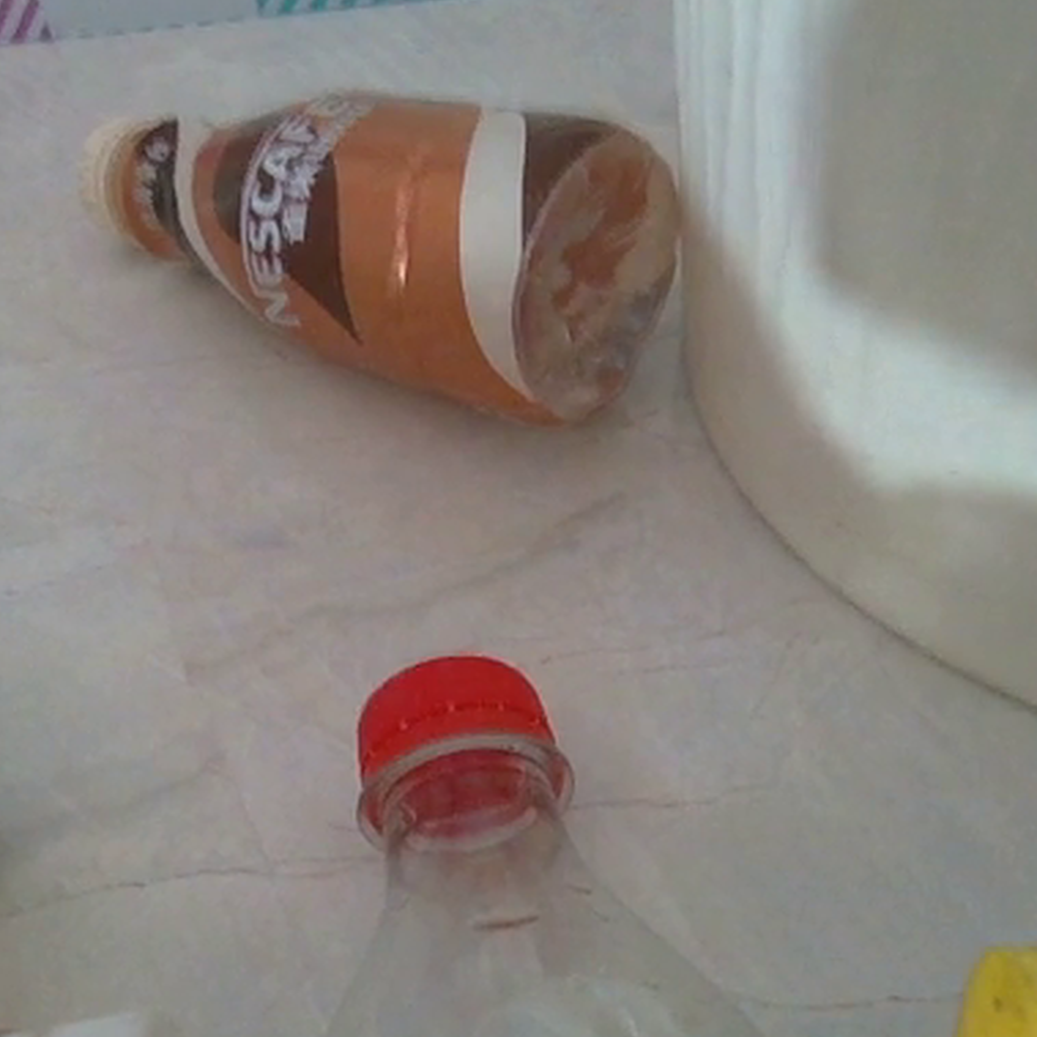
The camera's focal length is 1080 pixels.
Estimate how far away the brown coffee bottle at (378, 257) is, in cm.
21.3
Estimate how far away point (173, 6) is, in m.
0.418
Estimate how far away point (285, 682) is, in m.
0.205
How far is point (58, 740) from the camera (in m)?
0.204
